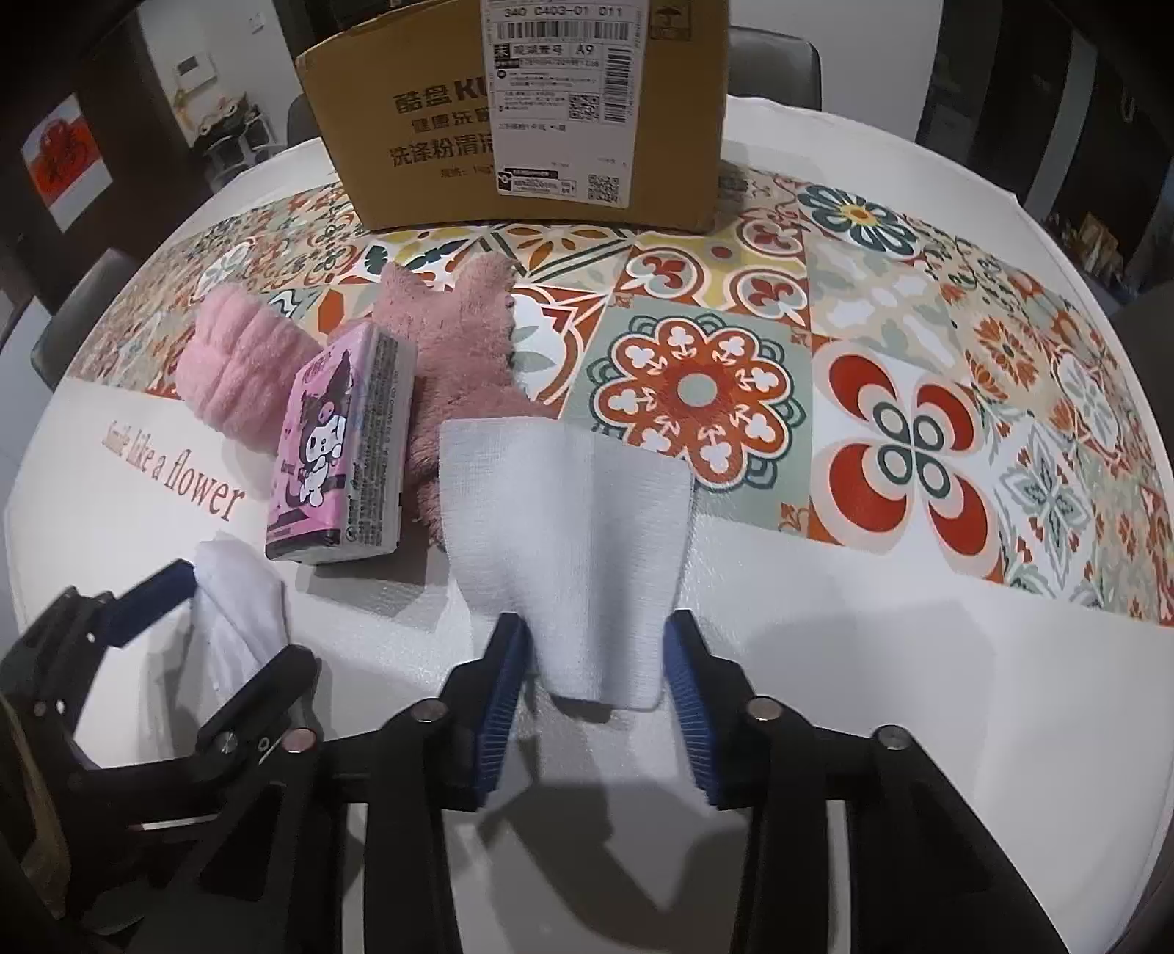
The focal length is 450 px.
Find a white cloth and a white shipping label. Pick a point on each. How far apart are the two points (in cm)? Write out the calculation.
White cloth: at (564, 525), depth: about 12.2 cm
White shipping label: at (560, 153), depth: about 17.4 cm
Gap across the image: about 18.0 cm
Depth gap = 17.4 - 12.2 = 5.2 cm
Total distance = sqrt(gap across the image^2 + depth gap^2) = sqrt(18.0^2 + 5.2^2) = 18.7 cm
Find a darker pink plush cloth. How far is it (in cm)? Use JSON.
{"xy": [238, 365], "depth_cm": 12.3}
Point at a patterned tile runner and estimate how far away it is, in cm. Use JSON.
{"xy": [853, 376], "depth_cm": 16.0}
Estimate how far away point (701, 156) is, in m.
0.16
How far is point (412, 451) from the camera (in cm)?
13.2
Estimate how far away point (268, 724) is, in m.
0.10
